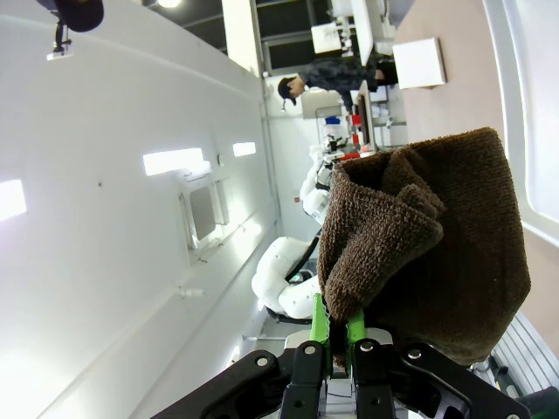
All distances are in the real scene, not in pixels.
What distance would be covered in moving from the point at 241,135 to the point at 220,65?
1.182 metres

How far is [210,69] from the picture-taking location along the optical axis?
13.310ft

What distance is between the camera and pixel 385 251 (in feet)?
0.361

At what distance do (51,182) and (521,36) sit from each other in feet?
6.891

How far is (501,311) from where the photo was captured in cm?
12.6

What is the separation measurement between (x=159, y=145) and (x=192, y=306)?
158.5 centimetres

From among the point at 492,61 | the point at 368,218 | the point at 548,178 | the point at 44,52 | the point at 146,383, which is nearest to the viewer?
the point at 368,218

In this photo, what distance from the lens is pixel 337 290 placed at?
117 millimetres

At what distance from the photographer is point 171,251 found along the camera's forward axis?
2.801 metres

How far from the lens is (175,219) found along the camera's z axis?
2923mm

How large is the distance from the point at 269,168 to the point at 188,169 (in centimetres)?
319.3

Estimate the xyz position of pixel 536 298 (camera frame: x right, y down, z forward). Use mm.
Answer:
(339, 102, 303)

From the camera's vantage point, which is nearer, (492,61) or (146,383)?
(492,61)

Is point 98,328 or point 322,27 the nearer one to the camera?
point 98,328

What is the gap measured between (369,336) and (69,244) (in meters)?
2.035

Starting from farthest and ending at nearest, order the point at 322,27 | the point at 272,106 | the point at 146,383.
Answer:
the point at 272,106 > the point at 322,27 > the point at 146,383

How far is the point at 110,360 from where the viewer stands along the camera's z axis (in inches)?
71.76

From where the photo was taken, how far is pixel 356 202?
11.7 centimetres

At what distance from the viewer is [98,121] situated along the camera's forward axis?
6.565 feet

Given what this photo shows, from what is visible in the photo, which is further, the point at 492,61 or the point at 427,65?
the point at 427,65

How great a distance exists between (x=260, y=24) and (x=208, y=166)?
4.150 metres

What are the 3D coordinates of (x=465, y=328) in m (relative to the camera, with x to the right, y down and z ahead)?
(0.095, 0.054, 0.132)

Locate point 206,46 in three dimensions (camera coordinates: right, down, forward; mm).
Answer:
(-958, -2431, 3977)
